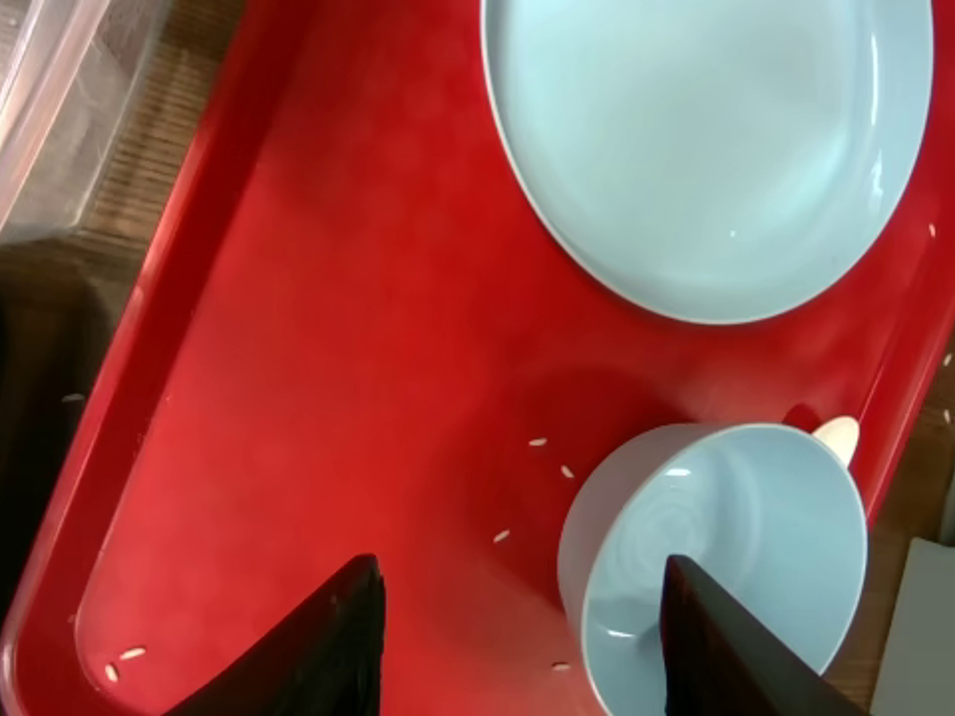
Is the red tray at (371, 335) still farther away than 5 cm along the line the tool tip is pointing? yes
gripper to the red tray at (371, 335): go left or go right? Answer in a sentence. In this image, the red tray at (371, 335) sits on the gripper's left.
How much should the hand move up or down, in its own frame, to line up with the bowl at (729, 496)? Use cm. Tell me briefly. It's 9.5 cm down in the gripper's frame.
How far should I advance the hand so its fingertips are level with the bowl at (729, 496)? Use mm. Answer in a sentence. Projected onto the approach axis, the distance from the fingertips to the bowl at (729, 496) comes to 144 mm.
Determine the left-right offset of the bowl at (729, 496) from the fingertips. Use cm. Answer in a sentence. The sideways correction needed to align the end effector with the bowl at (729, 496) is 8.3 cm to the right.
